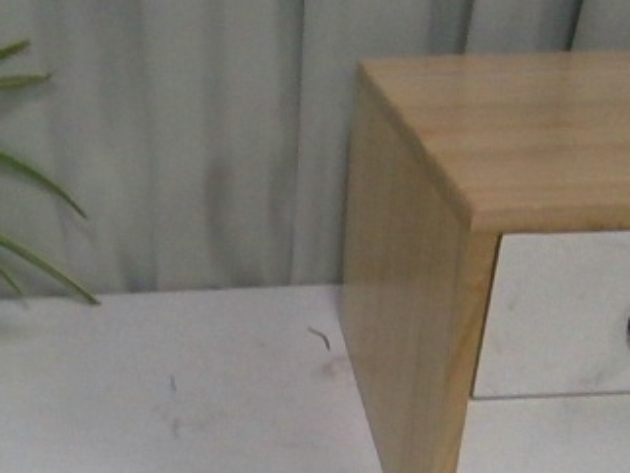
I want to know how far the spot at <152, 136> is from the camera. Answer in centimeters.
60.8 centimeters
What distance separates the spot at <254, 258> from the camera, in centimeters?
67.4 centimeters
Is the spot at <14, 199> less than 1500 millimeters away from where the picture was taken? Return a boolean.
True
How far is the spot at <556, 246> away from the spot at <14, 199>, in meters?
0.438 meters
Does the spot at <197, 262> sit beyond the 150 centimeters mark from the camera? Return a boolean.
False
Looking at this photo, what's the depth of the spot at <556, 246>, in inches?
12.8 inches
